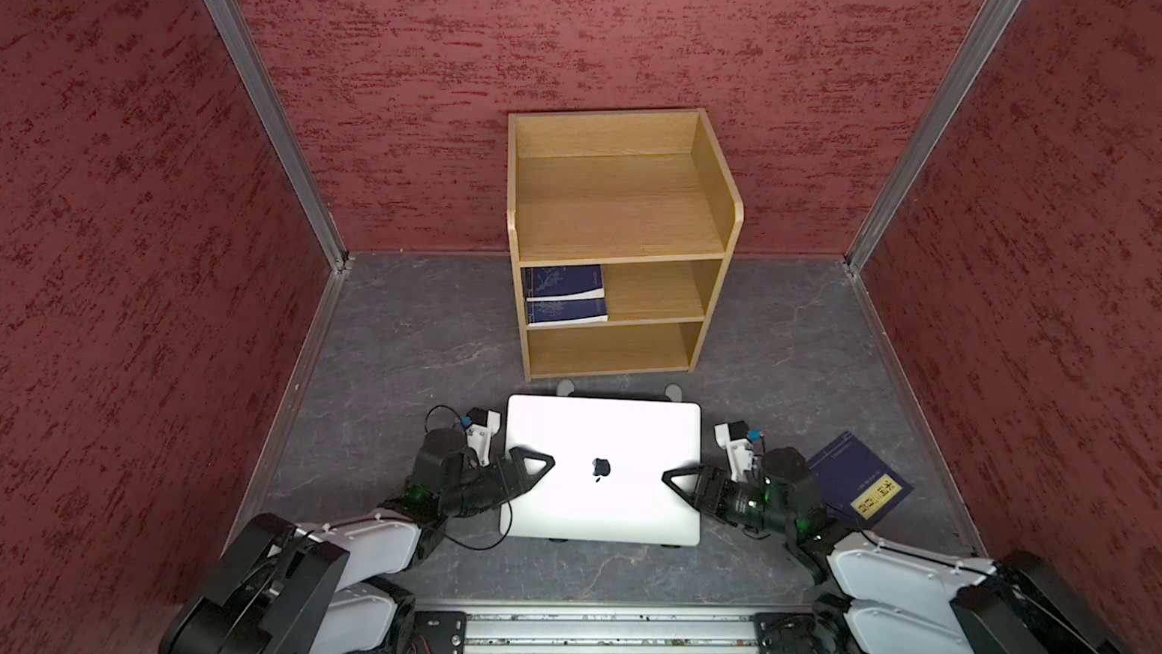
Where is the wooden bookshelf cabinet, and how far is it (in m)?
(623, 223), 0.830 m
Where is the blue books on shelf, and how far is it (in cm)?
(553, 296), 90.4 cm
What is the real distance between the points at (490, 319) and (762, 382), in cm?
54.8
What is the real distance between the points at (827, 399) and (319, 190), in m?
1.081
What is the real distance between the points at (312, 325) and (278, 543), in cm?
75.9
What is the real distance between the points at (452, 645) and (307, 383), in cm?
54.6
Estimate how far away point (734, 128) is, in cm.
101.8
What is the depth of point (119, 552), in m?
0.673
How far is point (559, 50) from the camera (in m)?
0.901
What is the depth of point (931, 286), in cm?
102.9
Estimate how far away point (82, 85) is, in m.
0.620
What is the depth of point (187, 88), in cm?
79.0
